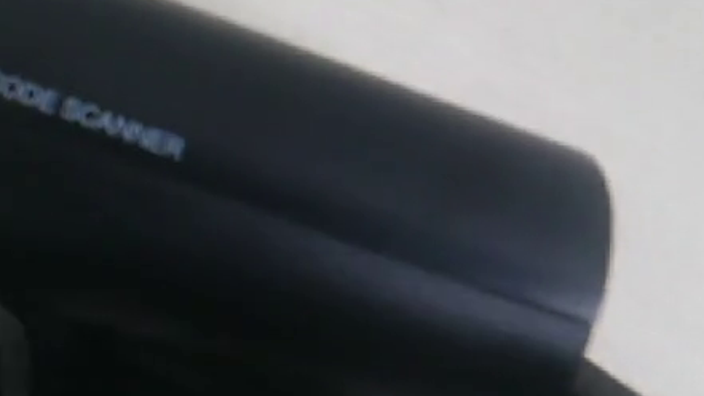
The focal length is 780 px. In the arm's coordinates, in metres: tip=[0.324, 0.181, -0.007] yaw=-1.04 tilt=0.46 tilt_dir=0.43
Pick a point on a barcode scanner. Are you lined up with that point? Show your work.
Barcode scanner: at (251, 246)
Spot straight below the gripper: (237, 365)
Error right in the picture ≈ -0.002 m
Error up in the picture ≈ 0.019 m
Picture right, in the arm's axes = (cos(yaw), sin(yaw)) = (cos(-1.04), sin(-1.04)) = (0.506, -0.862)
Picture up, in the arm's axes = (-sin(yaw), cos(yaw)) = (0.862, 0.506)
Move = error right · picture right + error up · picture up = -0.002 · (0.506, -0.862) + 0.019 · (0.862, 0.506) = (0.015, 0.011) m
Goal = tip + move = (0.324, 0.181) + (0.015, 0.011) = (0.339, 0.192) m
Length of the move = √(0.015² + 0.011²) = 0.019 m
Lined up (within 0.02 m)? 0.019 < 0.02, so yes
